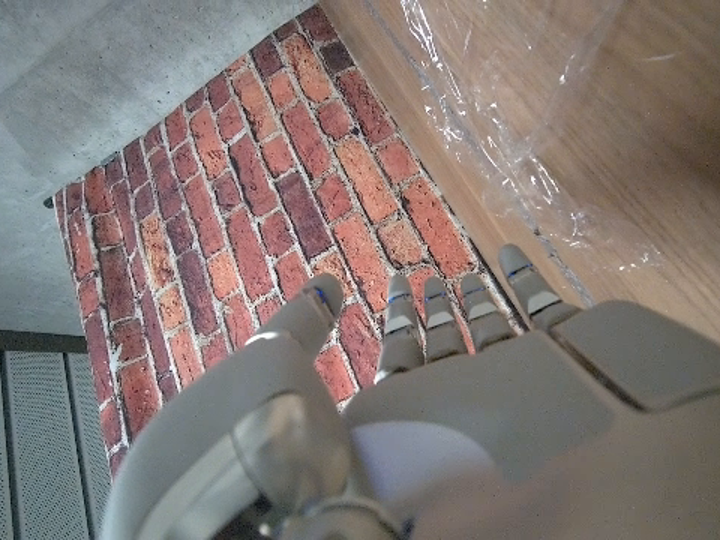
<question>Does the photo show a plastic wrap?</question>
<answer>yes</answer>
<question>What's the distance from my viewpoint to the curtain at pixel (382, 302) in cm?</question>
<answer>I can't tell, because I don't see any curtain.</answer>
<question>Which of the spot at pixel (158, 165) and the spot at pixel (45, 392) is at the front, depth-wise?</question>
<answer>the spot at pixel (158, 165)</answer>
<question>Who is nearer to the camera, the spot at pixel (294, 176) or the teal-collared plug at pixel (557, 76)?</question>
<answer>I can't tell, because I don't see any teal-collared plug.</answer>
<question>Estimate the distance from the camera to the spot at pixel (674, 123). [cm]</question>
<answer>11.0 cm</answer>
